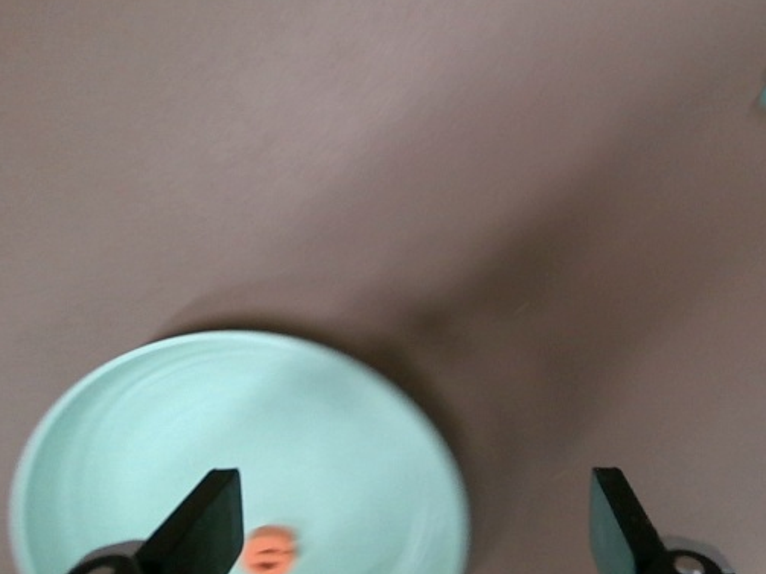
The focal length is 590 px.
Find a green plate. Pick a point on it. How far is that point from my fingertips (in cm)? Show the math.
Where the fingertips would meet: pixel (418, 480), depth ≈ 16.4 cm
Green plate: pixel (344, 465), depth ≈ 27.3 cm
Ahead = object depth - fingertip depth = 27.3 - 16.4 = 10.9 cm
Right of the fingertips ≈ -4.1 cm
Down from the fingertips ≈ 3.4 cm
Straight-line distance = sqrt(ahead^2 + right^2 + down^2) = sqrt(10.9^2 + (-4.1)^2 + 3.4^2) = 12.1 cm
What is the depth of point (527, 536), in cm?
29.4
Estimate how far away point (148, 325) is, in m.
0.26
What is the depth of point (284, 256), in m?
0.26
